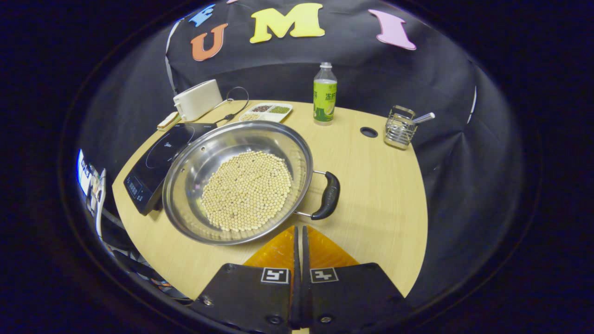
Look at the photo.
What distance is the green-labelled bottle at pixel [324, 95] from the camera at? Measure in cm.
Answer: 33.7
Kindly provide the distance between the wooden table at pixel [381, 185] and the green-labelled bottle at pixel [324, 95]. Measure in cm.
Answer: 28.4
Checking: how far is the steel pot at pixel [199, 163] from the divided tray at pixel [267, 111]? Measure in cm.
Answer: 31.1
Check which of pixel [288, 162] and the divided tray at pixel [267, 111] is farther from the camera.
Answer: divided tray at pixel [267, 111]
